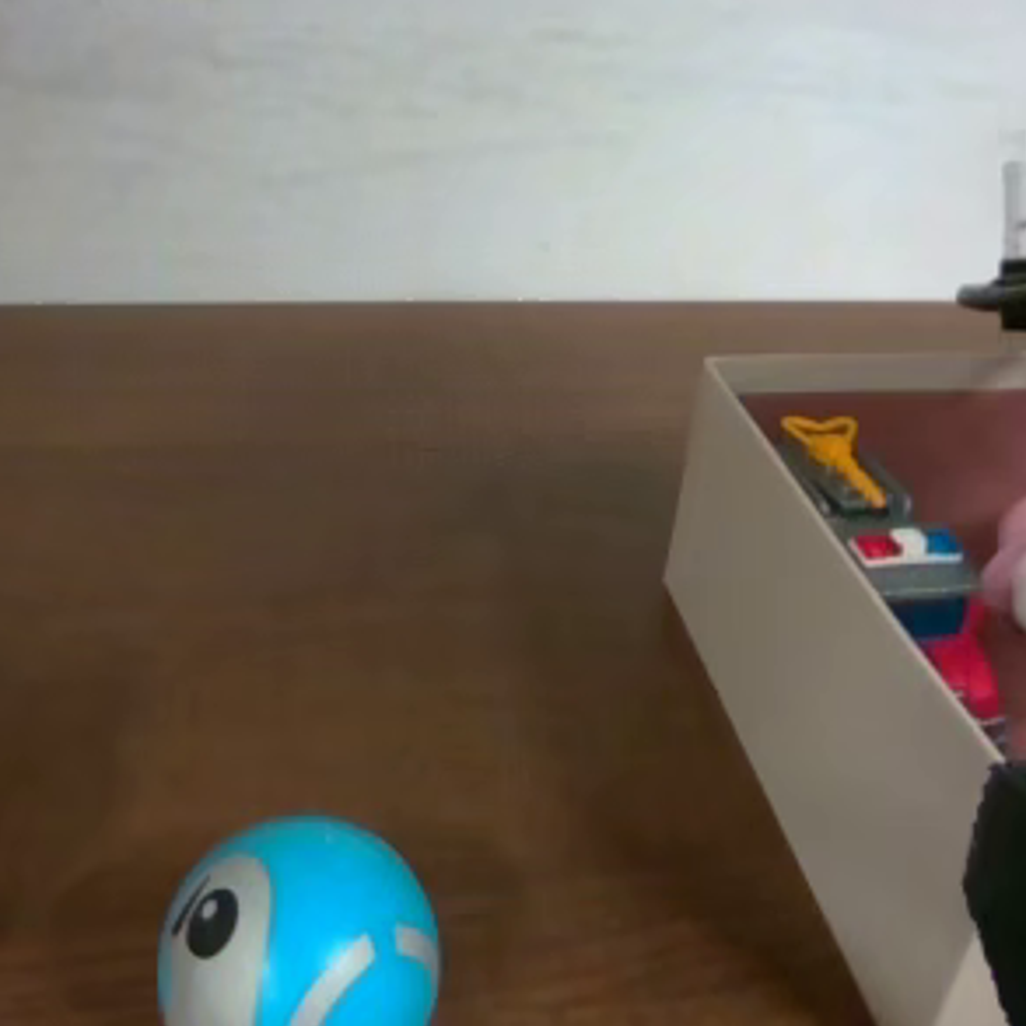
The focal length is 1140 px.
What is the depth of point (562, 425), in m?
0.52
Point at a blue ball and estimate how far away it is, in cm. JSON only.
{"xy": [302, 926], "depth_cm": 22.0}
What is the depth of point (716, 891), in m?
0.30
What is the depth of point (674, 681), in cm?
37.2
